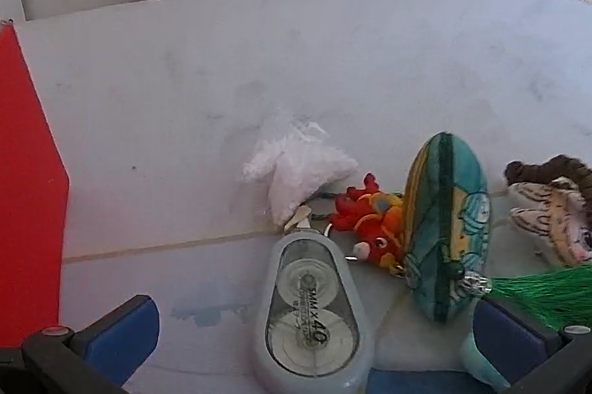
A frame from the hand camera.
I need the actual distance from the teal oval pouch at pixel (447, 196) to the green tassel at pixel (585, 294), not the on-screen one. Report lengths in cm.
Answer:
Looks like 8.4cm.
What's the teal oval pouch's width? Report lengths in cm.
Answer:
Looks like 3.7cm.
